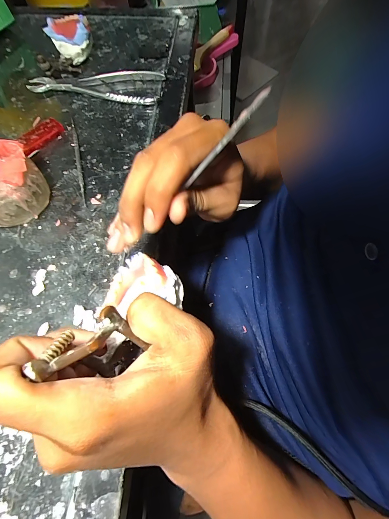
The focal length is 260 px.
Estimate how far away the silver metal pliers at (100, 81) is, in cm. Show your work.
Edges: (28, 80), (164, 80)
Real size across the line of sight ≈ 19.9 cm
Size in the image = 164 − 28 = 136 px
Distance = focal length × real size ÷ size in the image = 260 × 19.9 ÷ 136 = 38.0 cm
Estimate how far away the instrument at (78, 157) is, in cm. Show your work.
Edges: (72, 119), (84, 207)
Real size across the line of sight ≈ 11.0 cm
Size in the image = √((84 − 72)² + (207 − 119)²) = 89 px
Distance = focal length × real size ÷ size in the image = 260 × 11.0 ÷ 89 = 32.1 cm
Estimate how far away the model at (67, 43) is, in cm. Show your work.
Edges: (75, 14), (75, 65)
Real size across the line of sight ≈ 7.8 cm
Size in the image = 65 − 14 = 51 px
Distance = focal length × real size ÷ size in the image = 260 × 7.8 ÷ 51 = 39.8 cm
